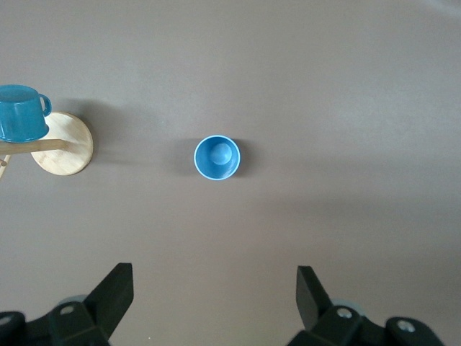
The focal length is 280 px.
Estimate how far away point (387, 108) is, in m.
0.569
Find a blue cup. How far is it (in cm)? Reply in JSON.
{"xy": [23, 114], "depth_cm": 42.7}
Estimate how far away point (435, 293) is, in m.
0.632
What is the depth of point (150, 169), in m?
0.594
